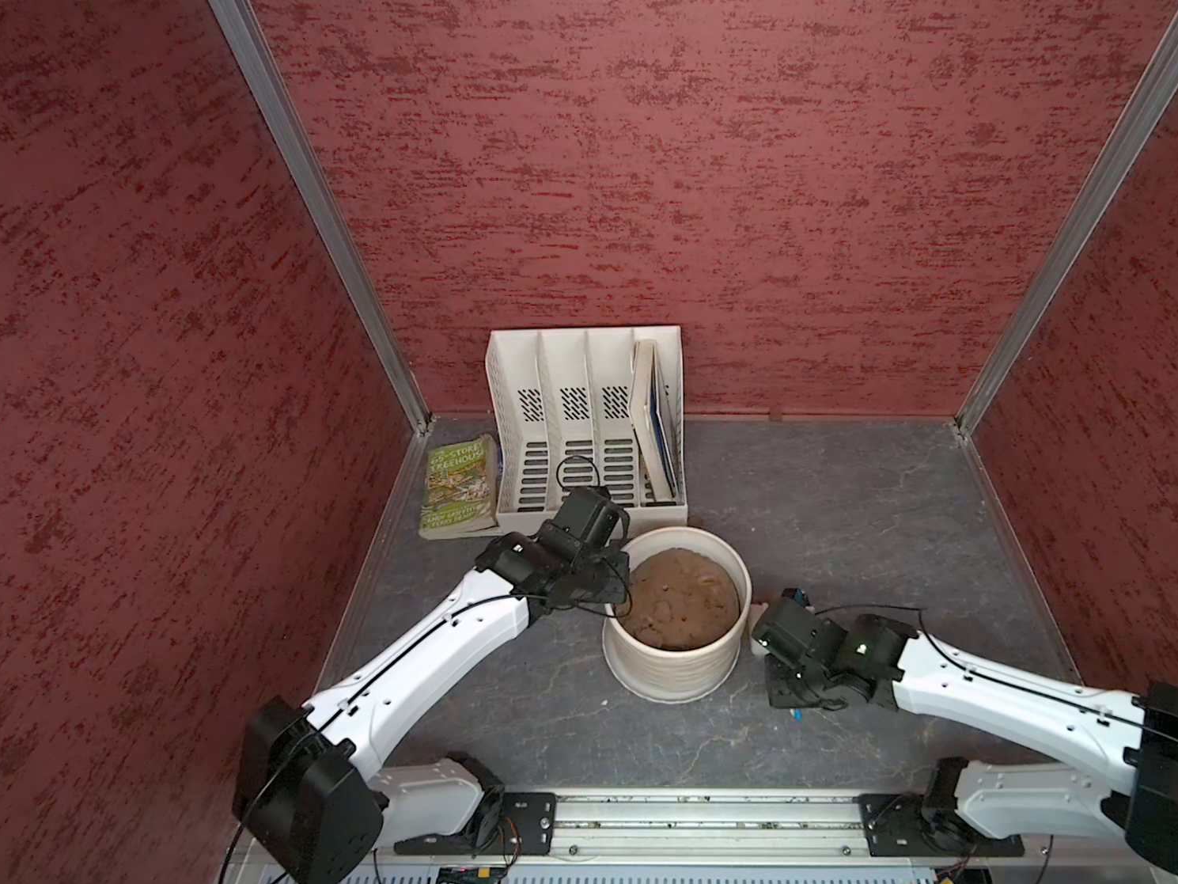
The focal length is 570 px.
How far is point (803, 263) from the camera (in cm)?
98.7
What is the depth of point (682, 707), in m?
0.856
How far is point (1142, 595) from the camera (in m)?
0.818
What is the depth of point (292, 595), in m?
0.859
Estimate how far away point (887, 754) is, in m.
0.819
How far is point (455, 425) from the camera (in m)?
1.225
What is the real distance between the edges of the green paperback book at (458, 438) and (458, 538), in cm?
21.7
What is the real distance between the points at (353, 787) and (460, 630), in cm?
13.2
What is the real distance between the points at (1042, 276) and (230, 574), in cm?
131.6
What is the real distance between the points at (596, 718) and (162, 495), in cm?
60.6
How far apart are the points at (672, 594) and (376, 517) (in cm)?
64.0
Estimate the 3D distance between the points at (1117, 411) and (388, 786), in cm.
105.9
